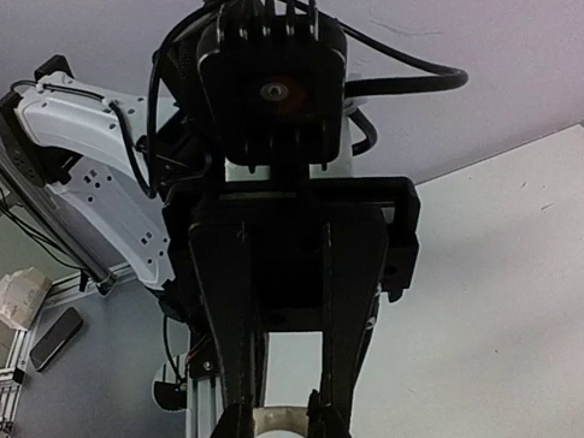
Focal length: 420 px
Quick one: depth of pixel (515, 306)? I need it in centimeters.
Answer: 48.9 centimetres
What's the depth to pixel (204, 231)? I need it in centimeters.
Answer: 14.3 centimetres
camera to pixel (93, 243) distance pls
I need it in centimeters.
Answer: 75.3 centimetres
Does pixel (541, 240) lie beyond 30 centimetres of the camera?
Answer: yes
